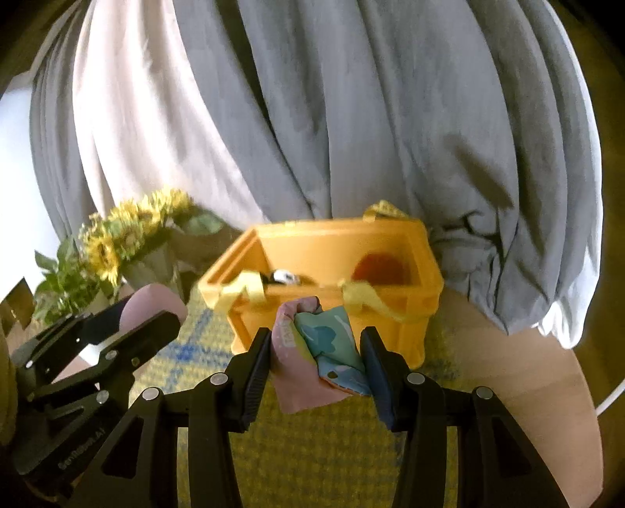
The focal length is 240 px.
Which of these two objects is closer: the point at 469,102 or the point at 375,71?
the point at 469,102

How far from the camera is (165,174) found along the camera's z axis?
43.6 centimetres

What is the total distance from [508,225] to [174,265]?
0.63 m

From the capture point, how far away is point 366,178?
36.4cm

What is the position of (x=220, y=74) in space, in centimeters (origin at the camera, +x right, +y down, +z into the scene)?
(-16.3, -33.1, 28.6)

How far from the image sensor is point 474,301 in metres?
0.37

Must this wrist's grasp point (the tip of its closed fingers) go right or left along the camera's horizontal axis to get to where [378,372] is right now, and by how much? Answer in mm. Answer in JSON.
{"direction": "right", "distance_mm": 21}

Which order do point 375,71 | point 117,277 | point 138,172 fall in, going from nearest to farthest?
point 375,71
point 117,277
point 138,172

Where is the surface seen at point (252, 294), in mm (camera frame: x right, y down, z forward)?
(-69, 28, 254)

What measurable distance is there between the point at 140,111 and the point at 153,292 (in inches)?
21.07

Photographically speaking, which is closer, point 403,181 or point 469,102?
point 469,102

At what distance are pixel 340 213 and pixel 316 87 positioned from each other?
0.23 meters

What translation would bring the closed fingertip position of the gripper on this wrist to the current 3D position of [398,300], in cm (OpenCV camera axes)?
(7.8, -0.5, 9.4)

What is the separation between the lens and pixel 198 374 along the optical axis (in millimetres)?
325

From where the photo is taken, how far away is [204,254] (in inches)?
23.39

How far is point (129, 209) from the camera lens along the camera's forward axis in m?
0.35

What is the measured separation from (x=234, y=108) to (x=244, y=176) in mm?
145

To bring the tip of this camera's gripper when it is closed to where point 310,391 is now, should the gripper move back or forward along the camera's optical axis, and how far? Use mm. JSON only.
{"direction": "back", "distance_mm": 36}

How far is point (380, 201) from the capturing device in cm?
35.9

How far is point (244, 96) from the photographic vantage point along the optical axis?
306 mm

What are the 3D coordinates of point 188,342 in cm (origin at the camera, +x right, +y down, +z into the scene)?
(-23.6, 13.7, 38.5)

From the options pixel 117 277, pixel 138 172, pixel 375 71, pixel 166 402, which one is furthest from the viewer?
pixel 138 172

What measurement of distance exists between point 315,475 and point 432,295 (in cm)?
23.0

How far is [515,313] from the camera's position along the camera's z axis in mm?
287

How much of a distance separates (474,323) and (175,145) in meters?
0.67

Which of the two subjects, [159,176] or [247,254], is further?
[159,176]

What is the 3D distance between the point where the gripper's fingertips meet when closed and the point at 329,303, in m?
0.12
